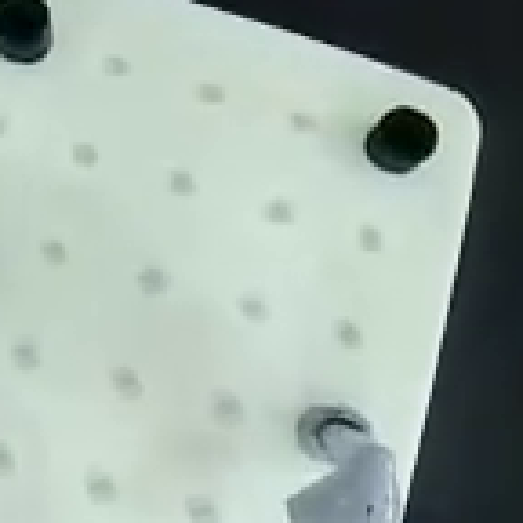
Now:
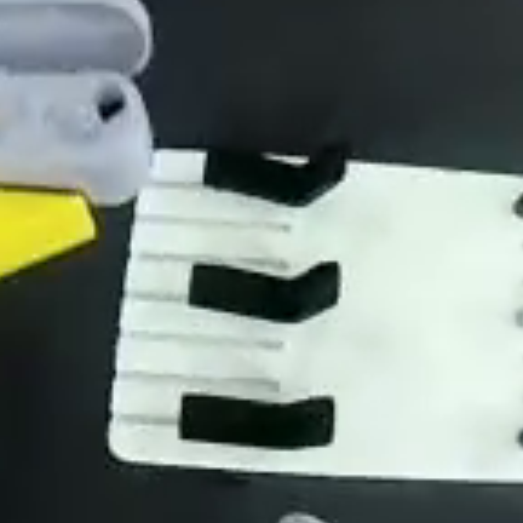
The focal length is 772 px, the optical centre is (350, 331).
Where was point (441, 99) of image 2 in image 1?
out of view
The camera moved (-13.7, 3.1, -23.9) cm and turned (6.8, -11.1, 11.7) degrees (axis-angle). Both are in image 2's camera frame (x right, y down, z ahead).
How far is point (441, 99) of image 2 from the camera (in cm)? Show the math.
In image 1: out of view, so can't triangulate
Estimated depth ≈ 41.5 cm
